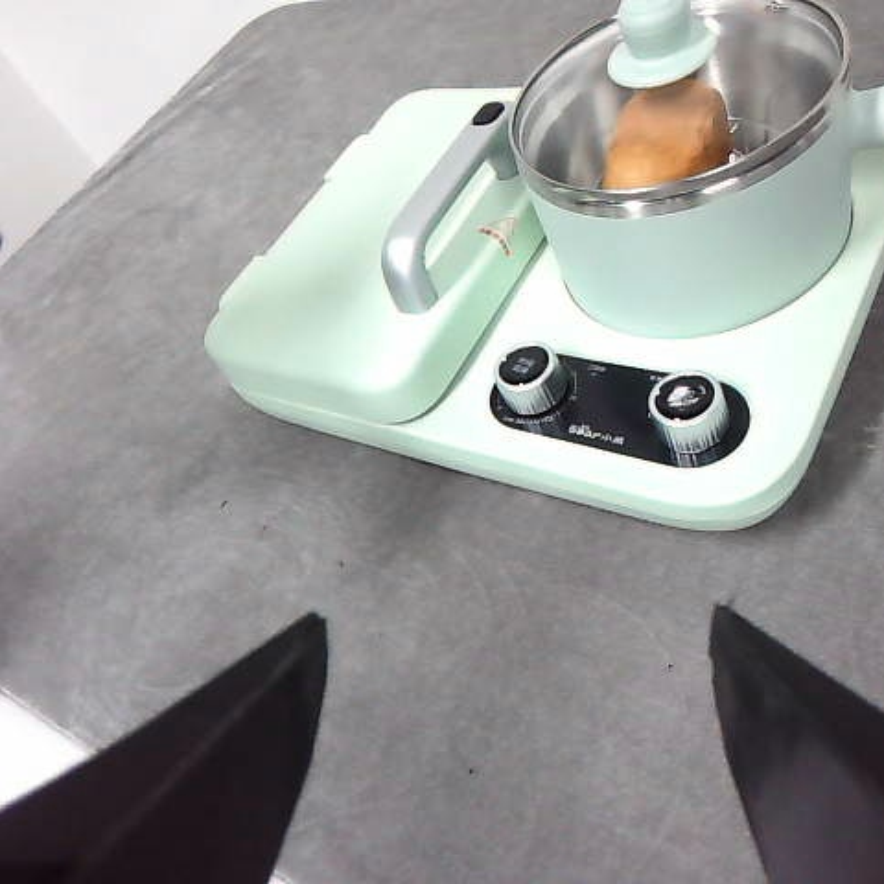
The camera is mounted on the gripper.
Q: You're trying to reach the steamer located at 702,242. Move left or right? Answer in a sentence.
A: Measured against the claw, the steamer located at 702,242 lies right.
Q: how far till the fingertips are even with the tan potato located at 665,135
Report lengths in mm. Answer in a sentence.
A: For the fingertips to be even with the tan potato located at 665,135, the arm must advance 304 mm.
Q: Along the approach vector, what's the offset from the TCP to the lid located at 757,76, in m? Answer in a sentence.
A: The approach depth from the fingertips to the lid located at 757,76 is about 0.332 m.
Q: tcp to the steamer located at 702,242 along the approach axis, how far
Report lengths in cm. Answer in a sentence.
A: The gripper's remaining advance to be level with the steamer located at 702,242 is 26.8 cm.
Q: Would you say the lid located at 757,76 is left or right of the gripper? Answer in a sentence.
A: The lateral correction needed for the lid located at 757,76 is to the right.
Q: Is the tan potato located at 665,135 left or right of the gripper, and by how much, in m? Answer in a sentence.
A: The lateral offset of the tan potato located at 665,135 from the gripper fingertips is 0.070 m to the right.
